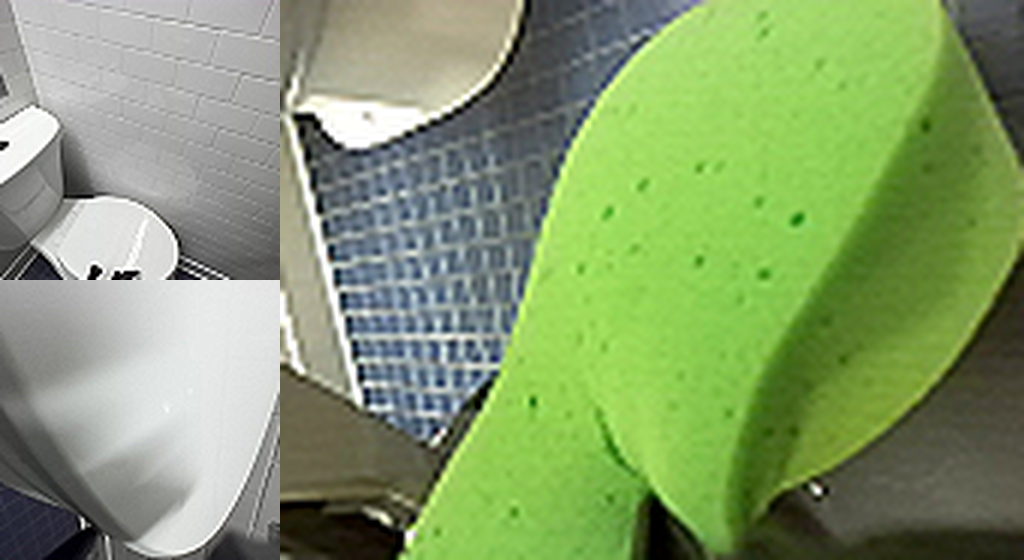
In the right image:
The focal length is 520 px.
Q1. Estimate how far pixel column 324, row 211 lies from pixel column 318, row 533 in the physical scene.
A1. 100.3 cm

Q2. What's the depth of pixel column 413, row 188 in this frame?
A2. 87.1 cm

Q3. does pixel column 991, row 389 exceed 50 cm in distance from the camera
A3. no

Q4. Can you tell how far pixel column 556, row 133 is from the camera?
A4. 70.7 cm

Q5. Pixel column 997, row 336 vs pixel column 324, row 211: is the first one nearer the camera?
A5. yes

Q6. the depth at pixel column 318, row 533?
A6. 21.3 cm

